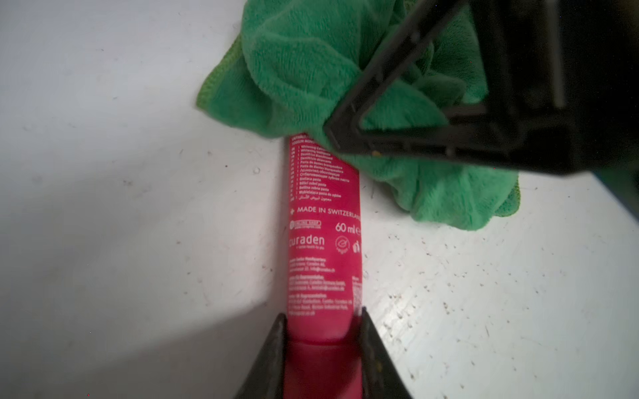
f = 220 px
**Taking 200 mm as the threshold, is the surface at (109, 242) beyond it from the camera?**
No

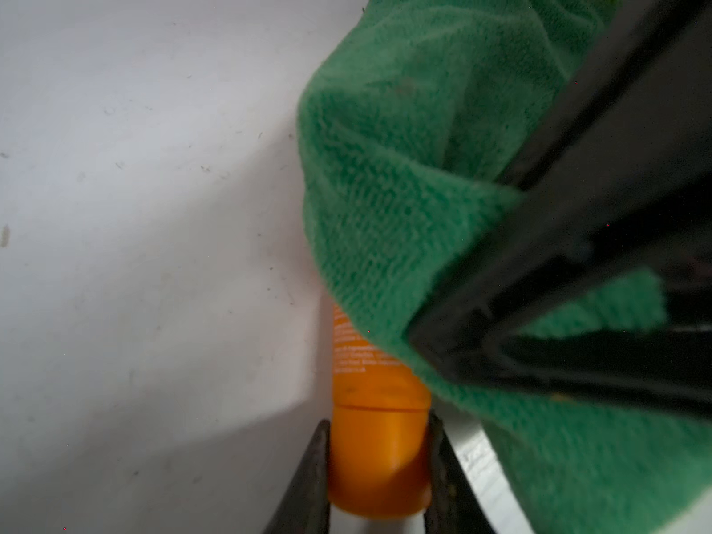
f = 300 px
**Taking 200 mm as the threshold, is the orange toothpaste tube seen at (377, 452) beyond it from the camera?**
No

